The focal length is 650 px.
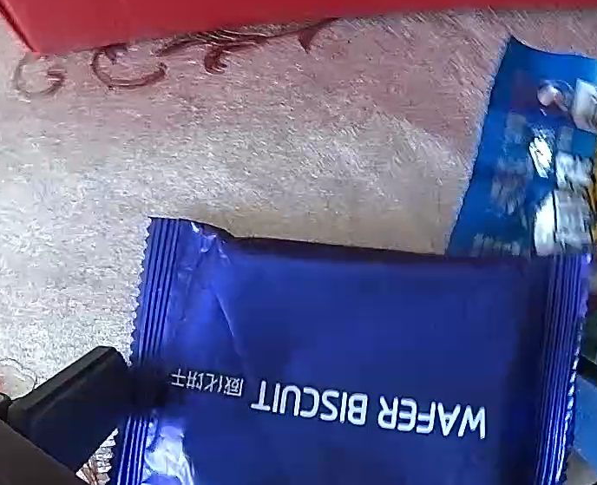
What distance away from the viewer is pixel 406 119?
170mm

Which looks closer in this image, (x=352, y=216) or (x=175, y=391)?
(x=175, y=391)

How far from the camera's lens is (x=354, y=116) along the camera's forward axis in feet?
0.560

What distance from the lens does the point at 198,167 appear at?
168mm

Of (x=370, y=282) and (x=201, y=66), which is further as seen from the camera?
(x=201, y=66)

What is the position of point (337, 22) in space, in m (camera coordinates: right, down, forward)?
(0.011, -0.063, 0.179)

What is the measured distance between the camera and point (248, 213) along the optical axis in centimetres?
16.4

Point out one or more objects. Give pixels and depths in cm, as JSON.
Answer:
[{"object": "dark blue wafer biscuit pack", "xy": [346, 367], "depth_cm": 13.6}]

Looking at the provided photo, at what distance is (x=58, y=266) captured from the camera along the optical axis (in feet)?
0.528

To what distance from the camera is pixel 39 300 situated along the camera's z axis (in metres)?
0.159

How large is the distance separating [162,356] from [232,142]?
0.060 meters

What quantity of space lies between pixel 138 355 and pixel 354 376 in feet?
0.161

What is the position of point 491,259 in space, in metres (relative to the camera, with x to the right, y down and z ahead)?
(0.042, 0.004, 0.138)

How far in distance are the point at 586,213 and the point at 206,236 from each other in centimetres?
8.9

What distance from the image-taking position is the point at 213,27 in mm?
175

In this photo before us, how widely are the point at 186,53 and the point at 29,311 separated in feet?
0.273

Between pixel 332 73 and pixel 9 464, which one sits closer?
pixel 9 464

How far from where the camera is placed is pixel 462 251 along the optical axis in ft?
0.477
